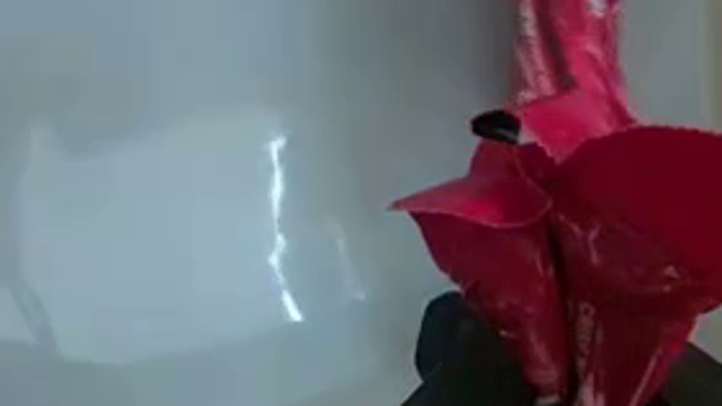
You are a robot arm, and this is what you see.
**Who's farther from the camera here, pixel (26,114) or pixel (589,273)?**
I think pixel (26,114).

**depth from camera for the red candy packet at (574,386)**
That's 80 millimetres.

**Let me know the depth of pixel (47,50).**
That's 150 millimetres.

